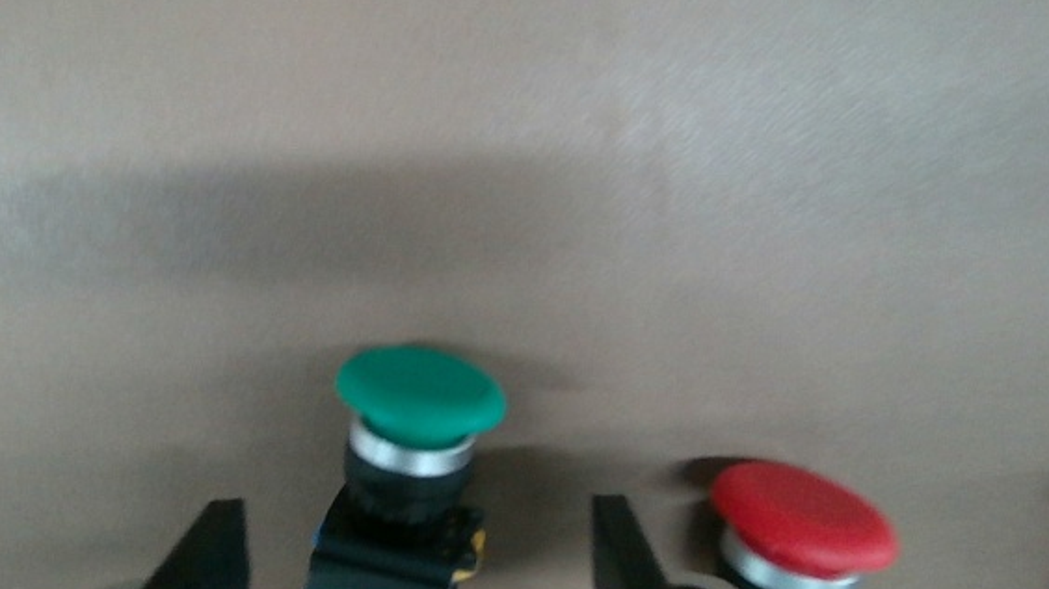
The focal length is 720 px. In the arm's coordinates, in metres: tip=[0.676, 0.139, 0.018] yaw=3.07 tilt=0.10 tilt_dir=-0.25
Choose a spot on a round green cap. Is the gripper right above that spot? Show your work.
Round green cap: pixel (417, 396)
Where the gripper would land: (418, 521)
Offset right in the picture ≈ 0.001 m
Offset up in the picture ≈ 0.030 m
Picture right, in the arm's axes = (cos(yaw), sin(yaw)) = (cos(3.07), sin(3.07)) = (-0.997, 0.072)
Picture up, in the arm's axes = (-sin(yaw), cos(yaw)) = (-0.072, -0.997)
Move = offset right × picture right + offset up × picture up = 0.001 × (-0.997, 0.072) + 0.030 × (-0.072, -0.997) = (-0.003, -0.030) m
Target = tip + move = (0.676, 0.139) + (-0.003, -0.030) = (0.673, 0.109) m
Length of the move = √((-0.003)² + (-0.030)²) = 0.030 m
Lined up (within 0.02 m)? 0.030 ≥ 0.02, so no
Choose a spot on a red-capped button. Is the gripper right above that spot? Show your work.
Red-capped button: pixel (802, 521)
Where the gripper would land: (418, 521)
Offset right in the picture ≈ 0.085 m
Offset up in the picture ≈ 0.002 m
Picture right, in the arm's axes = (cos(yaw), sin(yaw)) = (cos(3.07), sin(3.07)) = (-0.997, 0.072)
Picture up, in the arm's axes = (-sin(yaw), cos(yaw)) = (-0.072, -0.997)
Move = offset right × picture right + offset up × picture up = 0.085 × (-0.997, 0.072) + 0.002 × (-0.072, -0.997) = (-0.085, 0.004) m
Target = tip + move = (0.676, 0.139) + (-0.085, 0.004) = (0.591, 0.143) m
Length of the move = √((-0.085)² + 0.004²) = 0.085 m
Lined up (within 0.02 m)? 0.085 ≥ 0.02, so no
